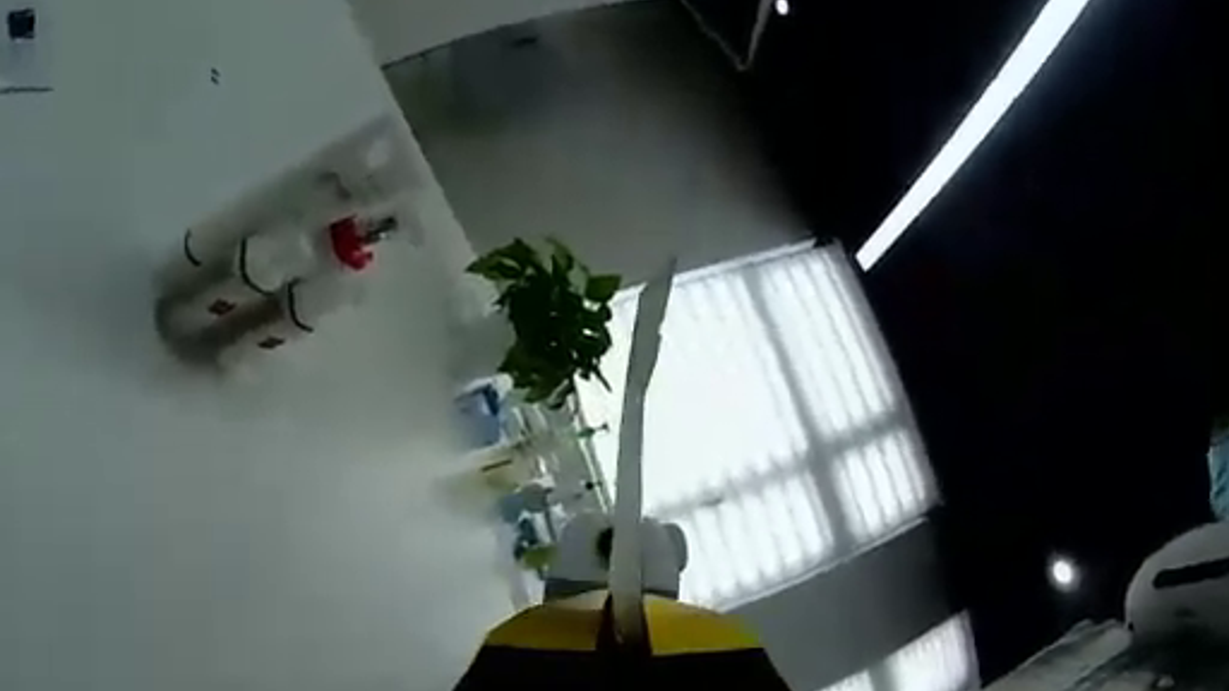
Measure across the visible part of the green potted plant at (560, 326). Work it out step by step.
Actual size ~ 30.2 cm
Edge pixels: (537, 249), (576, 377)
Size in pixels = sqrt((576 - 537)**2 + (377 - 249)**2) = 134 px
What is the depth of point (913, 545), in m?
2.359
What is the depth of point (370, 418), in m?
0.507
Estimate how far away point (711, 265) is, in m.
2.670
